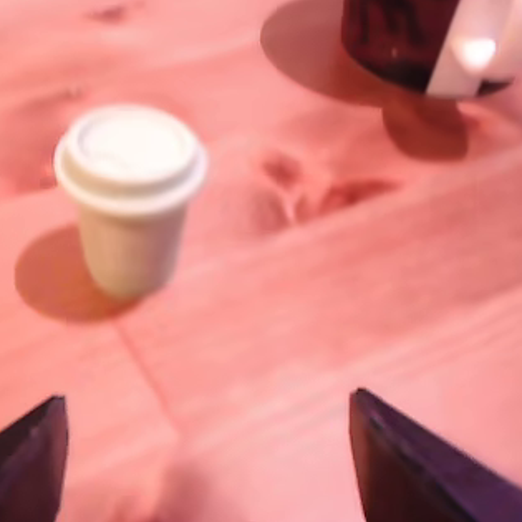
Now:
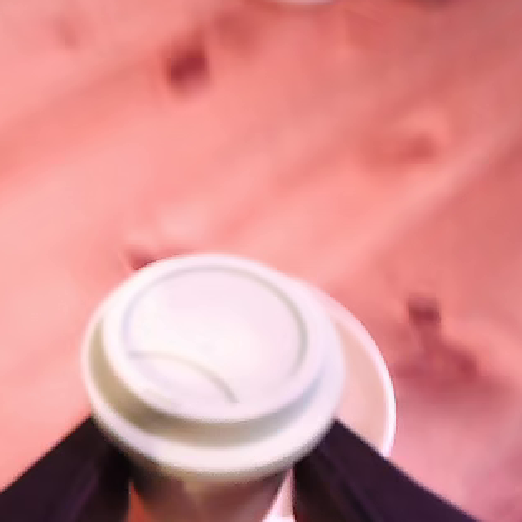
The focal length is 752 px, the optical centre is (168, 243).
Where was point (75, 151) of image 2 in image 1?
out of view
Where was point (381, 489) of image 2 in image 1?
on the gripper
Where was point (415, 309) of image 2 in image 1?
out of view
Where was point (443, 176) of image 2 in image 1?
out of view
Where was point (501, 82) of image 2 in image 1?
out of view
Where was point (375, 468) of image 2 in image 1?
on the gripper
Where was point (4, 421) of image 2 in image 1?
out of view
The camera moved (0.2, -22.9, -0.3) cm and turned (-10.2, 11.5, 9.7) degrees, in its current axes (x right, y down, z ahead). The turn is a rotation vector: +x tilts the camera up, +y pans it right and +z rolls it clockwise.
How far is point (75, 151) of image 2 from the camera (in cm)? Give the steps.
Match in image 1: out of view, so can't triangulate
Depth ≈ 38.0 cm
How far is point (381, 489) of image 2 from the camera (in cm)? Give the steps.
Match in image 1: it moves with the camera, so can't triangulate
Depth ≈ 9.4 cm
